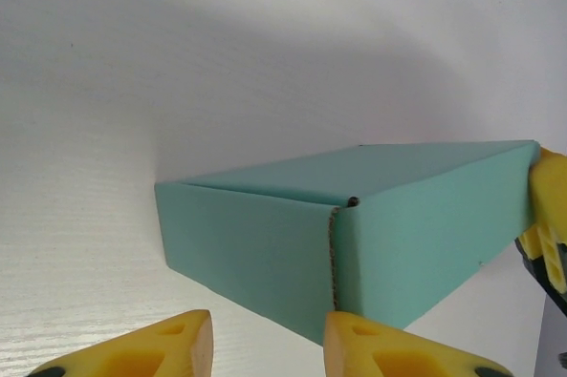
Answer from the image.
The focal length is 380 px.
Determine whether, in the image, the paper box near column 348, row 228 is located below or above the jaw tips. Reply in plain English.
In the image, the paper box near column 348, row 228 is above the jaw tips.
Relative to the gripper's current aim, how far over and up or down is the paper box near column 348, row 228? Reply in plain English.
0.017 m to the right and 0.024 m up to line up with the paper box near column 348, row 228.
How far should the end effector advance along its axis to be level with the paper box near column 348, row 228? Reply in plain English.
0.008 m forward.
